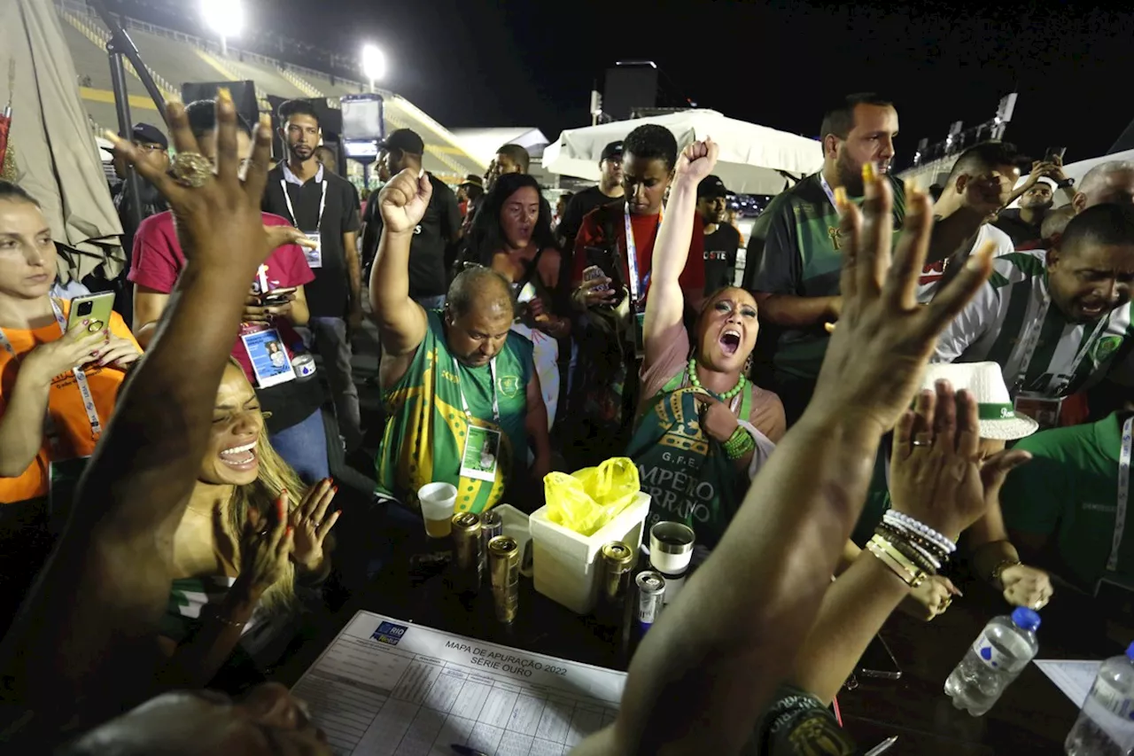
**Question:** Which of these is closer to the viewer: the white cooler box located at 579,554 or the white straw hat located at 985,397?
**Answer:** the white cooler box

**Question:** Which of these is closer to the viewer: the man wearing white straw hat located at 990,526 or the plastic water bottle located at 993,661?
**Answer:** the plastic water bottle

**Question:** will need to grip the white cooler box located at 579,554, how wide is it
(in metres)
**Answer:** 0.201 m

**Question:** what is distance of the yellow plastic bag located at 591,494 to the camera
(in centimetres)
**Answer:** 123.9 cm

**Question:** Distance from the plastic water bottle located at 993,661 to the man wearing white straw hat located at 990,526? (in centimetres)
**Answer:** 42.6 cm

